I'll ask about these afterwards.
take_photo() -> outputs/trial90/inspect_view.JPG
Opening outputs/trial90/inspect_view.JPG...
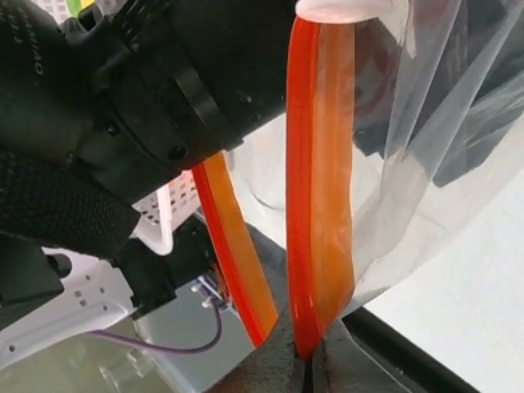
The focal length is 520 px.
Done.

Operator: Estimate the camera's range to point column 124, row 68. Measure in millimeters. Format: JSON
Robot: {"value_mm": 160}
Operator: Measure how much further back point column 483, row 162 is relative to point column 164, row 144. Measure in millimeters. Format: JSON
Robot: {"value_mm": 134}
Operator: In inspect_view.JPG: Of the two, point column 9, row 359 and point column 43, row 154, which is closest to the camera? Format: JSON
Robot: {"value": "point column 43, row 154"}
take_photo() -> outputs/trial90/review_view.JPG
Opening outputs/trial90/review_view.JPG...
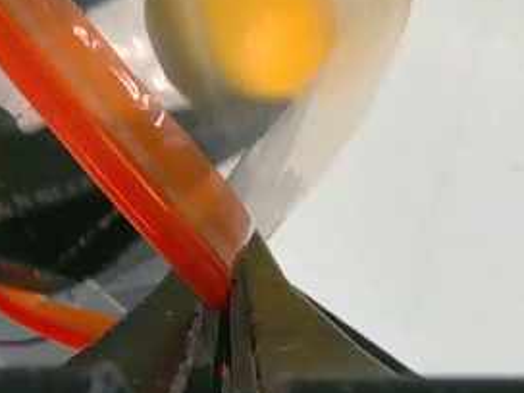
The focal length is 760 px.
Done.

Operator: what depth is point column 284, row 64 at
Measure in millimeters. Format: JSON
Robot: {"value_mm": 202}
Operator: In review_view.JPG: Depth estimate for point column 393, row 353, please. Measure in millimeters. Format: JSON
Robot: {"value_mm": 448}
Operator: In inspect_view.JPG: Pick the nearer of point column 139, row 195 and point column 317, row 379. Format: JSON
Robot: {"value": "point column 317, row 379"}
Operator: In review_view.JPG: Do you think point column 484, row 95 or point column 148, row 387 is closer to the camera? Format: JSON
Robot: {"value": "point column 148, row 387"}
